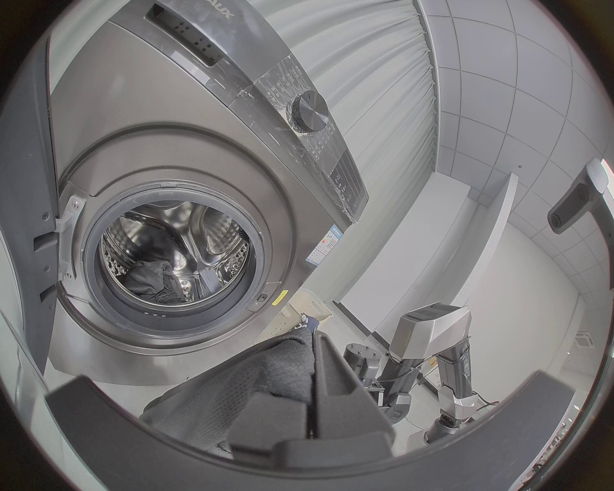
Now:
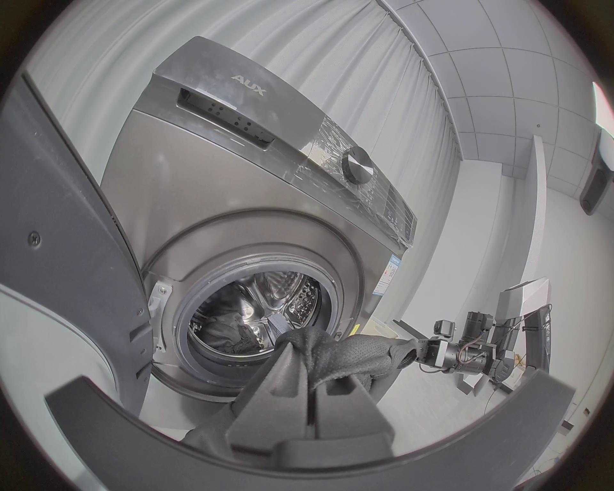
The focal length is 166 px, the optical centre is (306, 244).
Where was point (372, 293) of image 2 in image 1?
[305, 260]
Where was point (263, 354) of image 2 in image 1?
[182, 307]
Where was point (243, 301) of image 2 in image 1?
[176, 251]
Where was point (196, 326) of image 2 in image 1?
[121, 268]
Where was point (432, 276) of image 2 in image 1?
[377, 268]
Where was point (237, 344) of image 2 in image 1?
[160, 294]
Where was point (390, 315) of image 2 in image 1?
[331, 295]
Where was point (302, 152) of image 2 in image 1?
[248, 77]
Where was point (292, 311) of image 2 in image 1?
[226, 269]
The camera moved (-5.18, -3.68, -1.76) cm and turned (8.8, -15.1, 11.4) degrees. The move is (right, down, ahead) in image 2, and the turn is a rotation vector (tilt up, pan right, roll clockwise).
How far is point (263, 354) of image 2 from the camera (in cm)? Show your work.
Same point in image 1: (182, 307)
Lens distortion: too large to triangulate
Estimated depth: about 37.7 cm
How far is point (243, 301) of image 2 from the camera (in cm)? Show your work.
Same point in image 1: (176, 251)
Lens distortion: too large to triangulate
Estimated depth: about 58.4 cm
